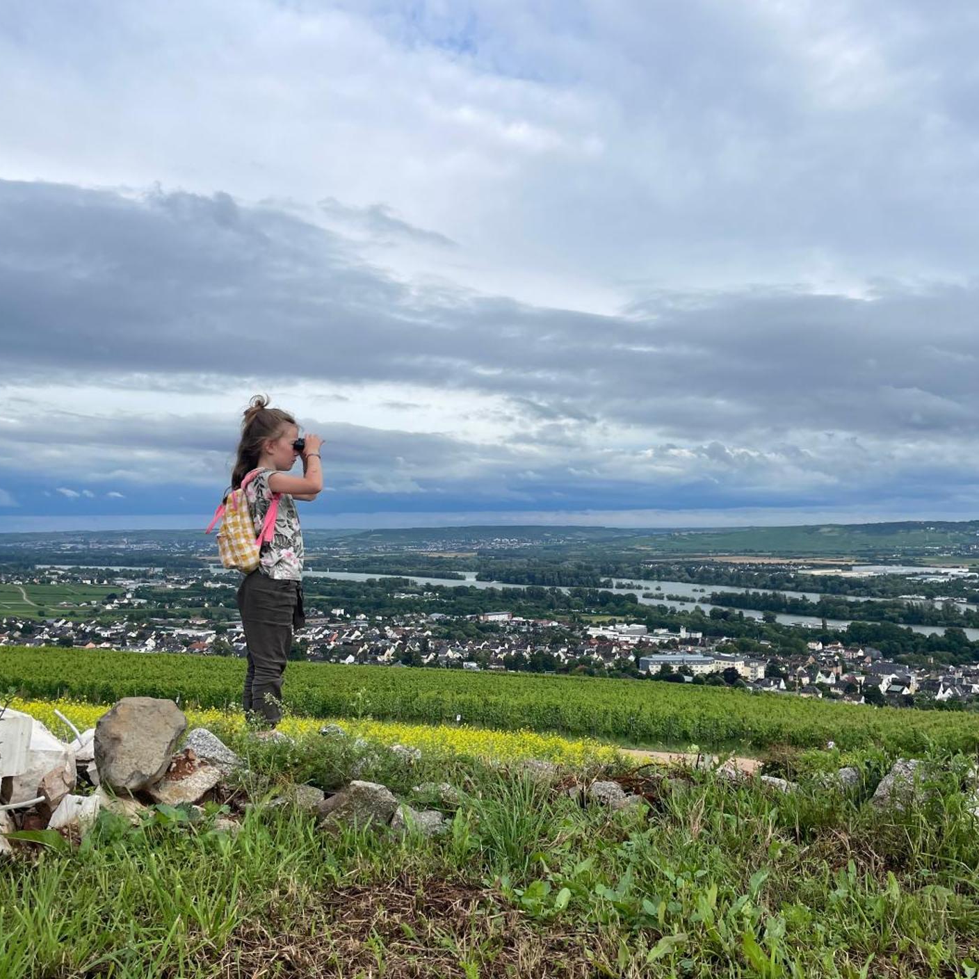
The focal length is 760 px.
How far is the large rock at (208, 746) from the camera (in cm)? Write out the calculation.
Endpoints: (187, 733), (240, 767)
Actual span: about 37.8 cm
Span in the image = sqrt((240 - 187)^2 + (767 - 733)^2) = 63 px
Depth = focal length * actual span / span in the image = 760 * 37.8 / 63 = 456.0 cm
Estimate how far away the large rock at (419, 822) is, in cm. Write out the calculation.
Endpoints: (392, 816), (448, 826)
Actual span: about 28.5 cm
Span in the image = sqrt((448 - 392)^2 + (826 - 816)^2) = 57 px
Depth = focal length * actual span / span in the image = 760 * 28.5 / 57 = 380.0 cm
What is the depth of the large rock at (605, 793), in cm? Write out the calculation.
Endpoints: (588, 787), (628, 800)
Actual span: about 24.0 cm
Span in the image = sqrt((628 - 588)^2 + (800 - 787)^2) = 42 px
Depth = focal length * actual span / span in the image = 760 * 24.0 / 42 = 434.3 cm
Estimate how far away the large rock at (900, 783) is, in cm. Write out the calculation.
Endpoints: (905, 759), (889, 808)
Actual span: about 27.6 cm
Span in the image = sqrt((905 - 889)^2 + (808 - 759)^2) = 52 px
Depth = focal length * actual span / span in the image = 760 * 27.6 / 52 = 403.4 cm
